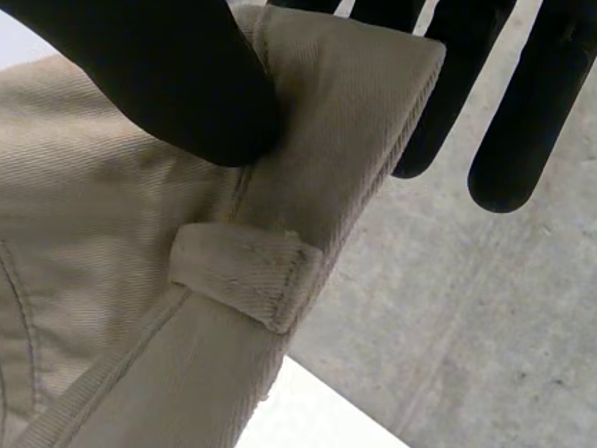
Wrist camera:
Determine whether pixel x=554, y=309 is positioned at a distance of less than 120 cm from the camera.
yes
How far does pixel x=462, y=230 lie from the point of view of this shot?
67 cm
Need depth of pixel x=333, y=405 from the camera.
70 cm
Judge whether pixel x=408, y=190 lies more than 40 cm away from the camera.
yes
Does the gap between the lens and pixel x=594, y=346 exceed 74 cm?
no
